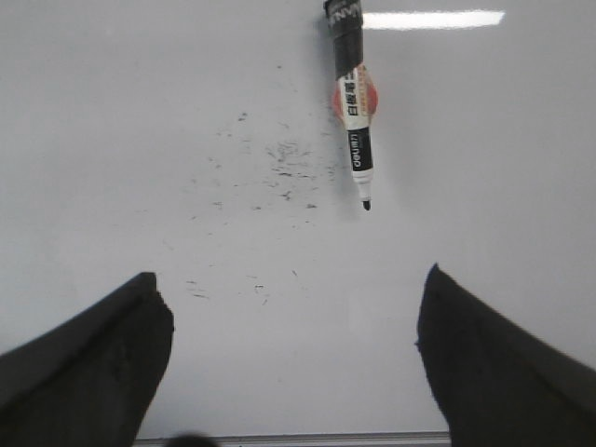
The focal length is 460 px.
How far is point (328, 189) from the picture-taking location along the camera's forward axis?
0.33 m

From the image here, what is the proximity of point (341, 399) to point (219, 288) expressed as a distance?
147 millimetres

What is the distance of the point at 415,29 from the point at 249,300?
0.753 ft

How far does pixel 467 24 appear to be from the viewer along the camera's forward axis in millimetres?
293

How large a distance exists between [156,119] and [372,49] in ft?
0.50

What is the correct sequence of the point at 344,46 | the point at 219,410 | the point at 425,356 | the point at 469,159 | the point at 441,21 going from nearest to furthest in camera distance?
the point at 425,356 < the point at 344,46 < the point at 441,21 < the point at 469,159 < the point at 219,410

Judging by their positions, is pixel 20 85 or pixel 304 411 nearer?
pixel 20 85

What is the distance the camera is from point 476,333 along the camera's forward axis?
0.09m

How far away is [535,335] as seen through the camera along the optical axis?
14.63 inches

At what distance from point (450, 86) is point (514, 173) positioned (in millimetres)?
80

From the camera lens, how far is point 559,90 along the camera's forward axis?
0.31m

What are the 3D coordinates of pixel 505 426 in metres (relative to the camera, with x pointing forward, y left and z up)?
(0.080, -0.036, -0.039)

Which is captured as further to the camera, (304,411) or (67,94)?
(304,411)

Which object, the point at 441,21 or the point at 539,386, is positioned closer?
the point at 539,386

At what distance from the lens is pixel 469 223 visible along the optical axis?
0.34m

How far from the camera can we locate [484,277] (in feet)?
1.16

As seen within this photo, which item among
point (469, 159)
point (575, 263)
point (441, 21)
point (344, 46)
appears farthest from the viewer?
point (575, 263)

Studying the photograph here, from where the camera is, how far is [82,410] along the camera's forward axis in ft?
0.25

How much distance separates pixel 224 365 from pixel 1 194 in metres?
0.21

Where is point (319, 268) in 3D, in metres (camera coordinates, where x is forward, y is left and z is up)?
(0.351, -0.016, -0.051)

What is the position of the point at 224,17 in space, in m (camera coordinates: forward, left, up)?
(0.292, 0.047, 0.118)

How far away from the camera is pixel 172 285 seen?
0.35m

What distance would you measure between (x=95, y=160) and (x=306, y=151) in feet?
0.49
